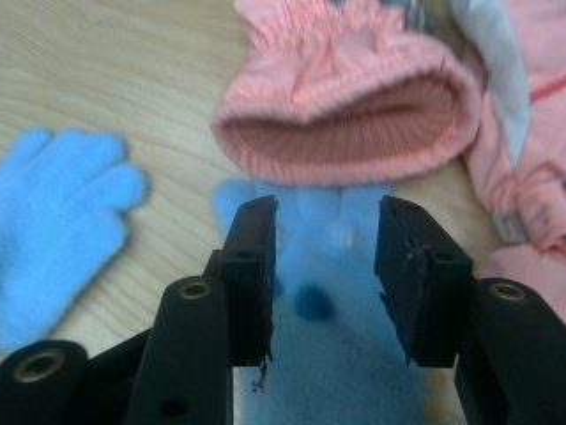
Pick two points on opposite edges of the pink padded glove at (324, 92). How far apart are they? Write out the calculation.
True size ≈ 8.9 cm
Edge pixels: (225, 92), (478, 92)
Size in the image = 478 - 225 = 253 px
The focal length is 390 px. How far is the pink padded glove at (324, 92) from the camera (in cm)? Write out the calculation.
Depth = focal length * true size / size in the image = 390 * 8.9 / 253 = 13.7 cm
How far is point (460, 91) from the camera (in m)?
0.13
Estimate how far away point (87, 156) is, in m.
0.17
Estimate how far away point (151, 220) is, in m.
0.17
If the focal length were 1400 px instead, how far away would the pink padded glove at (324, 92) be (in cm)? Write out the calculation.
Depth = focal length * true size / size in the image = 1400 * 8.9 / 253 = 49.2 cm
